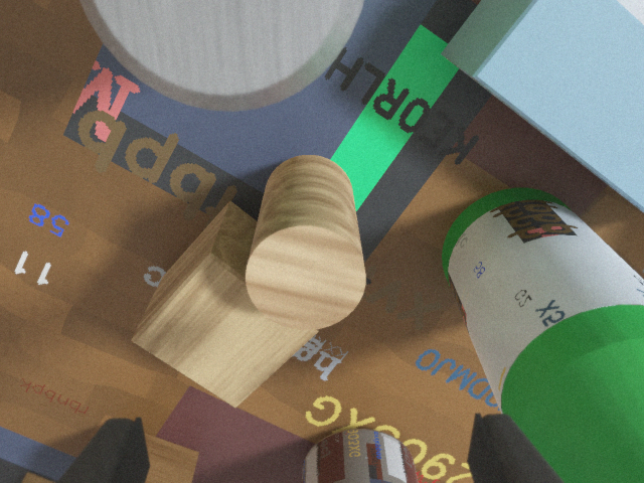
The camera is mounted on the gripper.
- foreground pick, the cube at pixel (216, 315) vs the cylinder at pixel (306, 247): the cylinder
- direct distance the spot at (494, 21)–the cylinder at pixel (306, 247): 10 cm
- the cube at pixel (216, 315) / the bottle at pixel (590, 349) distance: 13 cm
